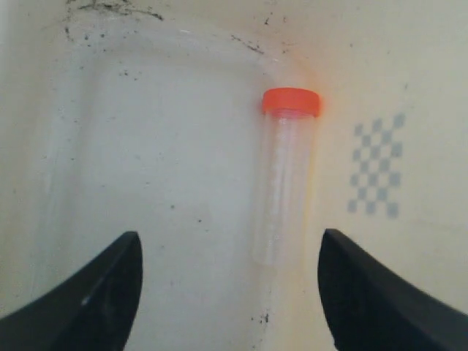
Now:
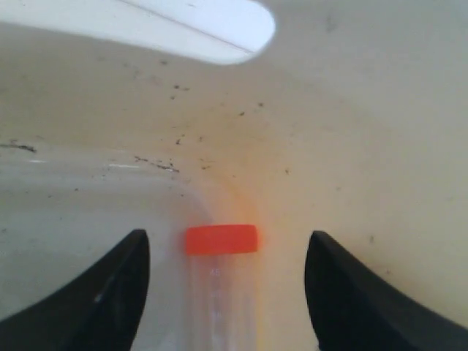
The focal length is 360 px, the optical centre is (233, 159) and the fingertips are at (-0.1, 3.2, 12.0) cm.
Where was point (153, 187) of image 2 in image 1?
[243, 64]
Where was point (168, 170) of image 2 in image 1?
[255, 51]
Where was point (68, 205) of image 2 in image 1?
[183, 66]
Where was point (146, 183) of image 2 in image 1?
[238, 60]
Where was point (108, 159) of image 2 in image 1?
[211, 34]
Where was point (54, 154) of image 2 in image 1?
[175, 24]
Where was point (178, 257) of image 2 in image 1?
[256, 116]
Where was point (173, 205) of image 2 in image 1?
[258, 79]
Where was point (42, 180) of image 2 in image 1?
[166, 45]
